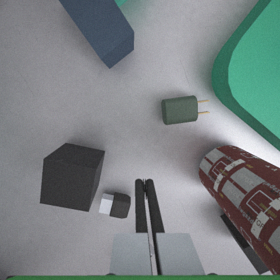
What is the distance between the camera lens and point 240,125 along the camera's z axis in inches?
7.47

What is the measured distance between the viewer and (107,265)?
24.6 cm

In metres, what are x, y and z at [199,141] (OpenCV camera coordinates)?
(0.073, 0.001, 0.193)

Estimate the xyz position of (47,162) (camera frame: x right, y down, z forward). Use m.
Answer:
(-0.086, 0.021, 0.139)

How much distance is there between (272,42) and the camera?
16.2 centimetres

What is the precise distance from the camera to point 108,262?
0.800 feet

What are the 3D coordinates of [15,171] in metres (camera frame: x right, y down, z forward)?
(-0.160, 0.040, 0.193)

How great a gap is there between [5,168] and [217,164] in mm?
256

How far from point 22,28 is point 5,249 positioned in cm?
29.9

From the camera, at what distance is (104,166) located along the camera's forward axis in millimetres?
197

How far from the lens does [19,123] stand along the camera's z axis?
176mm

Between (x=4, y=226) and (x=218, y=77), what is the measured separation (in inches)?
13.26

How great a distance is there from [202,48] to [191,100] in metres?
0.059

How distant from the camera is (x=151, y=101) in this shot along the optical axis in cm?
17.6

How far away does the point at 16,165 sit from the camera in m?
0.191

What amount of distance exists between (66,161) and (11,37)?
0.461 ft

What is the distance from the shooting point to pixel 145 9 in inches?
5.89
